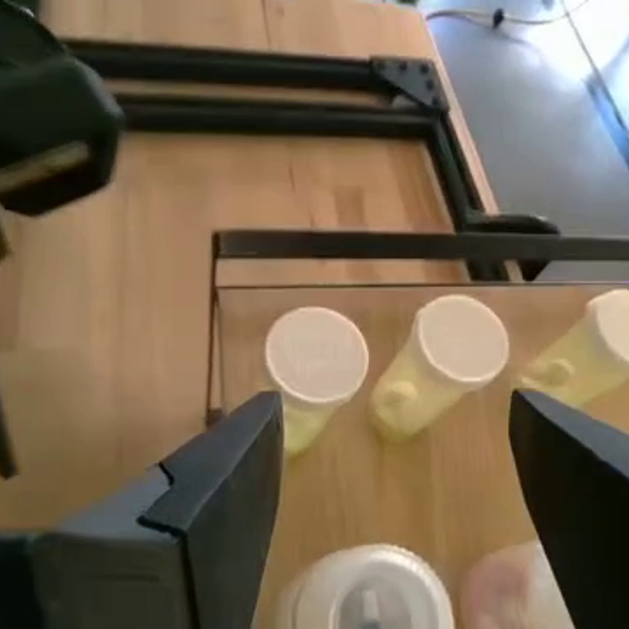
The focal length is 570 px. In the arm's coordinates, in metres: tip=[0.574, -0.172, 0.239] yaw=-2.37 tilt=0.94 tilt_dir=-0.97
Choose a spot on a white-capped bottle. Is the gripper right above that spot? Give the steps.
White-capped bottle: at (367, 587)
Going straight down, the gripper lands at: (320, 514)
Gap right in the image ≈ 0.001 m
Gap up in the image ≈ -0.028 m
Image right, in the arm's axes = (cos(yaw), sin(yaw)) = (cos(-2.37), sin(-2.37)) = (-0.717, -0.697)
Image up, in the arm's axes = (-sin(yaw), cos(yaw)) = (0.697, -0.717)
Move = gap right × image right + gap up × image up = 0.001 × (-0.717, -0.697) + (-0.028) × (0.697, -0.717) = (-0.020, 0.019) m
Target = tip + move = (0.574, -0.172) + (-0.020, 0.019) = (0.554, -0.153) m
Distance to move = √((-0.020)² + 0.019²) = 0.028 m
Lined up (within 0.02 m)? 0.028 ≥ 0.02, so no
